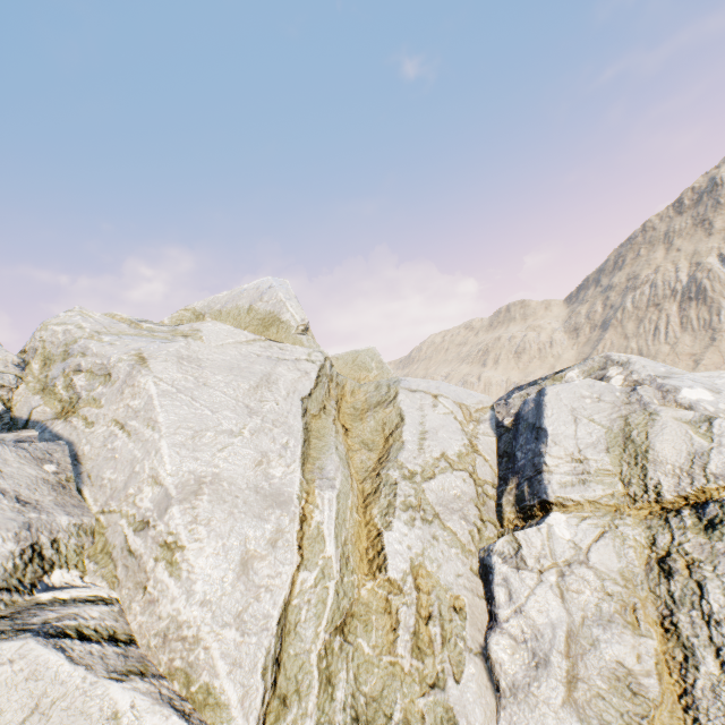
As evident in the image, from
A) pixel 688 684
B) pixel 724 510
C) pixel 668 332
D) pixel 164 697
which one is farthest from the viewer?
pixel 668 332

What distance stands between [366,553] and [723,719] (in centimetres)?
475

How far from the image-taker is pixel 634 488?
6477 millimetres

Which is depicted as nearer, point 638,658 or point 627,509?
point 638,658

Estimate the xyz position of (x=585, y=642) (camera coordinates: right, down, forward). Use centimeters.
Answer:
(320, 402, 520)

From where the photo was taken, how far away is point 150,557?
489 cm

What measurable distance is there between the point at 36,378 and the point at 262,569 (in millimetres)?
7156

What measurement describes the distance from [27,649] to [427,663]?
4.82 metres

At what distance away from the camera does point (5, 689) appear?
142 inches

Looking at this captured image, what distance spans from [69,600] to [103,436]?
261 cm

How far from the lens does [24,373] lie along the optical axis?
828 cm

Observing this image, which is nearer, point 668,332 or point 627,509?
point 627,509

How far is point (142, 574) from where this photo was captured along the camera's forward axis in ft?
15.8

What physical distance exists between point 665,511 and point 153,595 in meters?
7.80

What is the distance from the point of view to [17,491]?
5430 mm

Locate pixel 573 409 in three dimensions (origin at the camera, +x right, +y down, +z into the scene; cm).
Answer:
(467, 104, 801)

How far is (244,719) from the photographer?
387 centimetres

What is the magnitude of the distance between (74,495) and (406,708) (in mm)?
5850

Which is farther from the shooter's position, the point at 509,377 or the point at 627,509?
the point at 509,377

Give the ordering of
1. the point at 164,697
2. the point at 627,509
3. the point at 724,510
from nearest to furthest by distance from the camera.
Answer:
the point at 164,697 → the point at 724,510 → the point at 627,509

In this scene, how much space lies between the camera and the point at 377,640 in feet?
18.0

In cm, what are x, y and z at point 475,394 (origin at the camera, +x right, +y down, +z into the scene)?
(351, 100, 1128)

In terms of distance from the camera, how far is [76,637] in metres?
4.10
